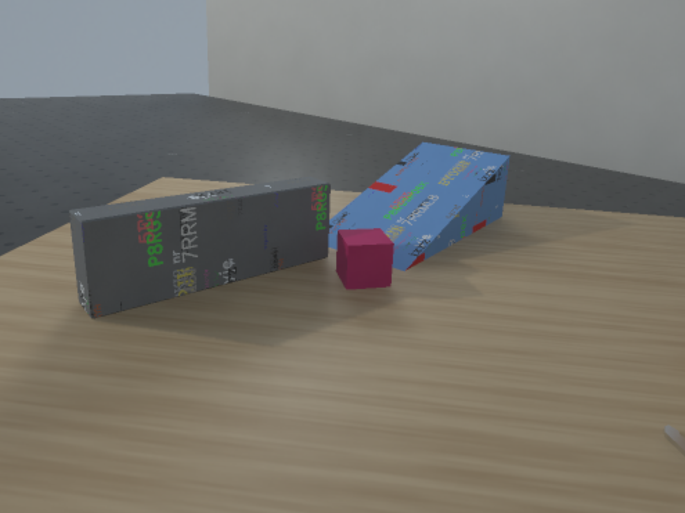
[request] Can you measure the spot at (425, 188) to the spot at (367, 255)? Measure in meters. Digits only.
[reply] 0.124
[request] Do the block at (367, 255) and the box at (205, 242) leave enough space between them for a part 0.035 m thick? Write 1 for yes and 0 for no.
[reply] 0
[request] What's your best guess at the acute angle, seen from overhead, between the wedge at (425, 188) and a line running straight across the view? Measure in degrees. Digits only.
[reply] 52
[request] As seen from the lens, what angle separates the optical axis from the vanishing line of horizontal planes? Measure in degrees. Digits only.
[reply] 22
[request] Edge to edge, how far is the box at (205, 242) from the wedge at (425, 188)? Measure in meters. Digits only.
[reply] 0.010
